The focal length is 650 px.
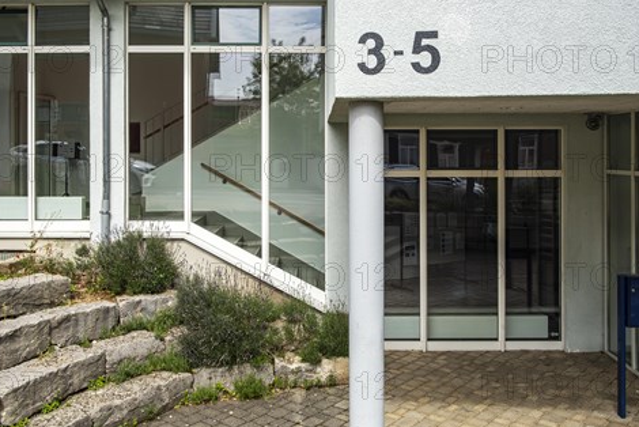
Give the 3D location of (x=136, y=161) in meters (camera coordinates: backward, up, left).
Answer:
(-8.48, 0.68, 2.38)

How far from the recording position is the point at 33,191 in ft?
27.8

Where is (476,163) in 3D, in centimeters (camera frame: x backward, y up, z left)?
(-835, 65, -205)

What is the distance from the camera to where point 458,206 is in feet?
27.6

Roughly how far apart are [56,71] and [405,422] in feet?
20.3

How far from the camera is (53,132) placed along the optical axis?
8508 mm

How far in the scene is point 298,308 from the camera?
774cm

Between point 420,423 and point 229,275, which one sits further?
point 229,275

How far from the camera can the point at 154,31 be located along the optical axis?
27.8 ft

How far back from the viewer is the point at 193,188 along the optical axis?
27.9ft

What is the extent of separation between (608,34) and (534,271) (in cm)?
482

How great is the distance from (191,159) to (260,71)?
1.47m

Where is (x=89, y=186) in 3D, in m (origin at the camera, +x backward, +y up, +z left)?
(-8.42, 0.34, 2.96)

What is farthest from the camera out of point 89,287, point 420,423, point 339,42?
point 89,287

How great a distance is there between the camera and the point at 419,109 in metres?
5.70

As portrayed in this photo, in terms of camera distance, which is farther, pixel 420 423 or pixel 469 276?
pixel 469 276

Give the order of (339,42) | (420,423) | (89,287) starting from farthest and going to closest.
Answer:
(89,287), (420,423), (339,42)

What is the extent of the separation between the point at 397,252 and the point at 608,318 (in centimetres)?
278

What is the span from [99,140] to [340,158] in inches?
122

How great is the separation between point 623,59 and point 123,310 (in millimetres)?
5564

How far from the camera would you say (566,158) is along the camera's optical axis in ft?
26.7

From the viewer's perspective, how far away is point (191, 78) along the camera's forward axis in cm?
845

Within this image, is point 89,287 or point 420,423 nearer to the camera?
point 420,423
